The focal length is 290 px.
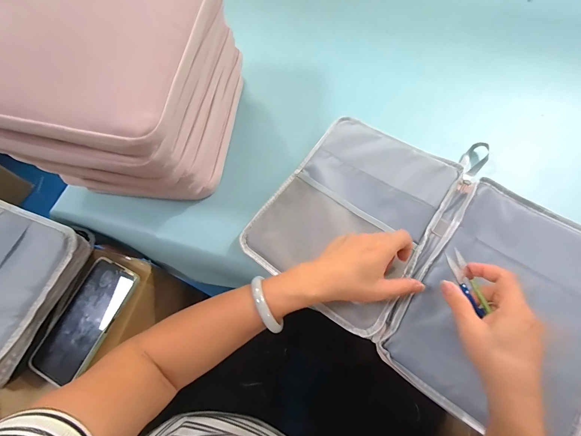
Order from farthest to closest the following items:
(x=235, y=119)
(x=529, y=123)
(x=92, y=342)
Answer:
(x=529, y=123), (x=235, y=119), (x=92, y=342)

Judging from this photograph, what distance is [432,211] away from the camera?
0.400 m

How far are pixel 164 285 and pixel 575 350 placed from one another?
55.6 centimetres

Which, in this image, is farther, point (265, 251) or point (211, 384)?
point (211, 384)

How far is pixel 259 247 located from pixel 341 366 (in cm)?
36.1

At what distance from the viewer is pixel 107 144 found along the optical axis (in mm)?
263

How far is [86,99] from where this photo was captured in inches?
17.27

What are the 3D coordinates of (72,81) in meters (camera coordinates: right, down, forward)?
(-0.303, -0.190, 0.401)

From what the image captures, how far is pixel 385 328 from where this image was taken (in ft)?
1.194

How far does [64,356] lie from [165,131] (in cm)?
33.0

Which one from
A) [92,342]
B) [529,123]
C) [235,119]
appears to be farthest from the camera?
[529,123]

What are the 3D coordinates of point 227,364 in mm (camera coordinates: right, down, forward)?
(-118, 274, 540)

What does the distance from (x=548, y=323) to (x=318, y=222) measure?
0.995 feet

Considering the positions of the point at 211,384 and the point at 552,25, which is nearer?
the point at 211,384

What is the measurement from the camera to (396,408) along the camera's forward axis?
0.537 meters

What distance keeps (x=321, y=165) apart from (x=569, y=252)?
34.4cm

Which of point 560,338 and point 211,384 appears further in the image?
point 211,384

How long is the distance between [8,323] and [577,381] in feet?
2.235

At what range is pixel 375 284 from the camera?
0.326 metres

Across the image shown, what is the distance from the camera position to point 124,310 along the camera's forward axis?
0.404 metres

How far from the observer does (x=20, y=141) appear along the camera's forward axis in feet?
0.911

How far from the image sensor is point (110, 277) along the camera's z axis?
40.6 cm

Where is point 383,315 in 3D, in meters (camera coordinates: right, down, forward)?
(0.114, 0.121, 0.356)
